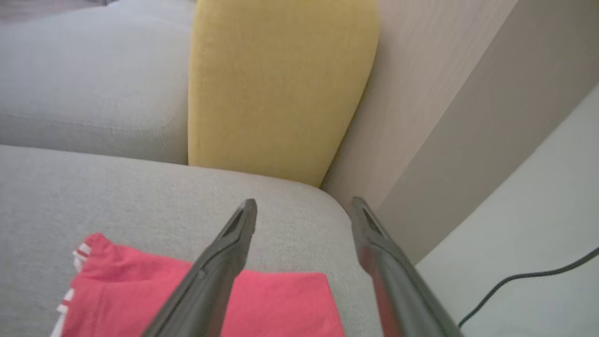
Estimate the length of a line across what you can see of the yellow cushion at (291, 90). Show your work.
Physical span ≈ 29.7 cm
Edges: (189, 86), (361, 93)
Span in pixels = √((361 − 189)² + (93 − 86)²) = 172 px
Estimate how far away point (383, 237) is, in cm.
8.3
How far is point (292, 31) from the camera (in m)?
0.327
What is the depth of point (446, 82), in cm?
29.7
